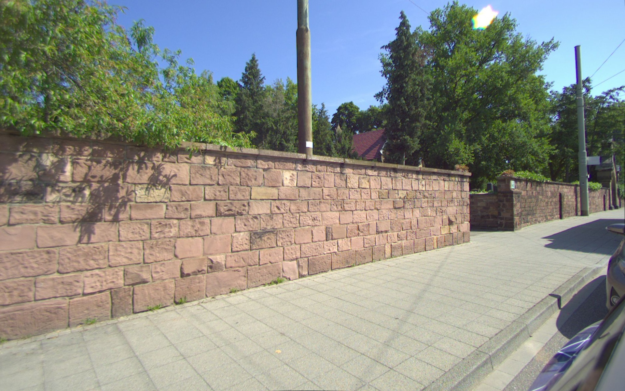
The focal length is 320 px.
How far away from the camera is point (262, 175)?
4788 millimetres

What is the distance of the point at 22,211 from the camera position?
3.04 m

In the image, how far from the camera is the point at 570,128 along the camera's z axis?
3079cm

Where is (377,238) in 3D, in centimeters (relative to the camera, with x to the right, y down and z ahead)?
(140, 90, 652)

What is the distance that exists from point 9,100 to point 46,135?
402mm

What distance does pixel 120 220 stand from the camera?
3.58 meters

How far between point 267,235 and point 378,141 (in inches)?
1830

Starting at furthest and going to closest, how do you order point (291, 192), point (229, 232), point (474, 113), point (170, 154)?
point (474, 113) → point (291, 192) → point (229, 232) → point (170, 154)

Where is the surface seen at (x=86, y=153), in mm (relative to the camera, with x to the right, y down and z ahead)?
(-2325, -383, 3388)

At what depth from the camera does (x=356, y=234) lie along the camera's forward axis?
20.0ft

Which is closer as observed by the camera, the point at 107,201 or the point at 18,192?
the point at 18,192

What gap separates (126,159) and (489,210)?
13890 millimetres

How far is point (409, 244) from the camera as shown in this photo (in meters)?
7.22

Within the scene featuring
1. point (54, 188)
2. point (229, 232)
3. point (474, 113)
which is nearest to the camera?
point (54, 188)

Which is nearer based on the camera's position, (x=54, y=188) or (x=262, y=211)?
(x=54, y=188)

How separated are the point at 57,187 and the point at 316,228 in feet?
11.5

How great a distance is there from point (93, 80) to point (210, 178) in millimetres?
1615

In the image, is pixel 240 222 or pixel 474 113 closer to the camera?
pixel 240 222

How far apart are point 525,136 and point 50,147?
31038 mm

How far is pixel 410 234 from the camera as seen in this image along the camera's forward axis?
7316 mm

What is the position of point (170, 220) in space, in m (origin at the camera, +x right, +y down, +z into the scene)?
(-1.68, 0.34, 3.92)

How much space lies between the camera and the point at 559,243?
944 centimetres

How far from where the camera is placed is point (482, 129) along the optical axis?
27664 millimetres
